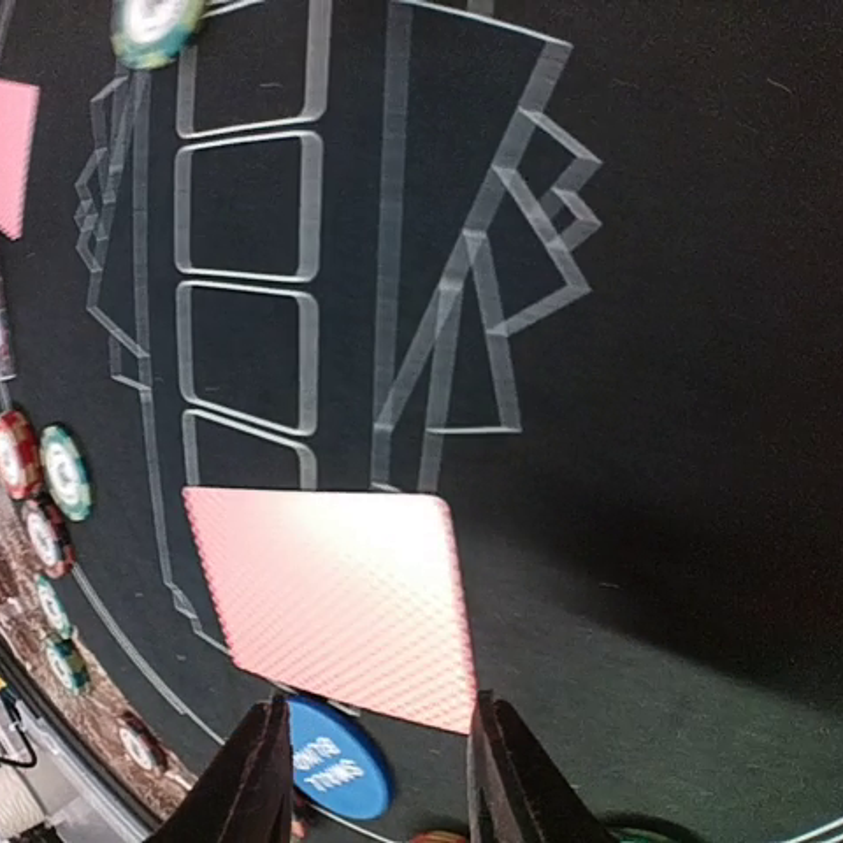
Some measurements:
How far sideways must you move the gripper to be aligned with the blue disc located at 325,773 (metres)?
I'd say 0.017 m left.
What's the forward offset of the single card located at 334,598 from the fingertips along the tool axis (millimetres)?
Looks like 51 mm.
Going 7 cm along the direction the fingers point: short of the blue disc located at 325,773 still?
no
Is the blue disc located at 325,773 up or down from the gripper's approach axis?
The gripper should go down.
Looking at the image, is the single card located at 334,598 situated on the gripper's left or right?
I'm going with left.
